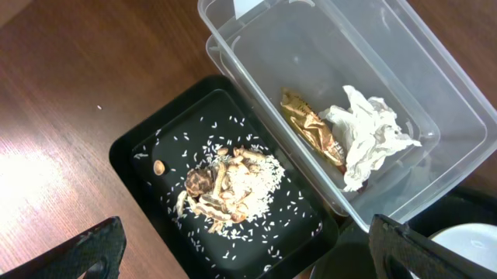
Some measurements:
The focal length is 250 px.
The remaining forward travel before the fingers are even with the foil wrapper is 240 millimeters.
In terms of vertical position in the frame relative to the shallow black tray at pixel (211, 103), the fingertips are further down.
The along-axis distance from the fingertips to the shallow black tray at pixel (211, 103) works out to 278 millimeters.
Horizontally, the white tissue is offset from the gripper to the right.
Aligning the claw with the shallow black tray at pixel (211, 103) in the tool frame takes 54 millimeters to the left and 40 millimeters down.
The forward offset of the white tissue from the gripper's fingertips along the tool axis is 211 millimeters.
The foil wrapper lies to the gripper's right.
